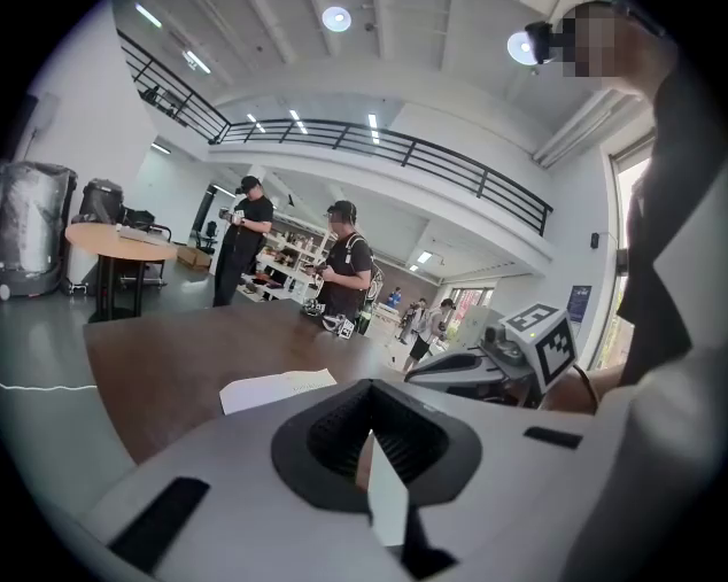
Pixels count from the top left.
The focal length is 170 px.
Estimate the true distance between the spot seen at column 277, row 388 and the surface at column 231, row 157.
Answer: 16.0 feet
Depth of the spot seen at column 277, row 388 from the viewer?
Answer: 1.3 feet
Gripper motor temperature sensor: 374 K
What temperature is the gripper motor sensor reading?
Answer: The gripper motor temperature sensor reads 374 K.
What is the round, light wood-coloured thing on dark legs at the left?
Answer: It is a small round table.
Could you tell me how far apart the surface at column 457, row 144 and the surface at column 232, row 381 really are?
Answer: 12.8 feet
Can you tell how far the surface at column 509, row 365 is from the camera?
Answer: 0.5 feet
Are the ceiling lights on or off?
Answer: They are on.
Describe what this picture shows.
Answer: A fisheye view from a gripper shows a brown table in a large white room with a railed balcony, with several people standing around and shelves in the background.
